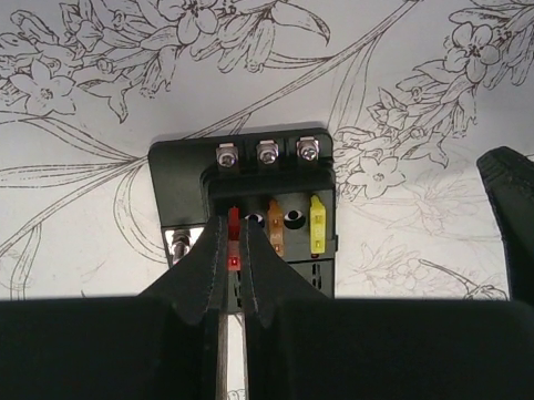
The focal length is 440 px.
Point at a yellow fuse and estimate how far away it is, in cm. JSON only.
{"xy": [318, 212], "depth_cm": 15.6}
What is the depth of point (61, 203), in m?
0.178
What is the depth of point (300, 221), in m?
0.163
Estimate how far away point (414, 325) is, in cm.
3.3
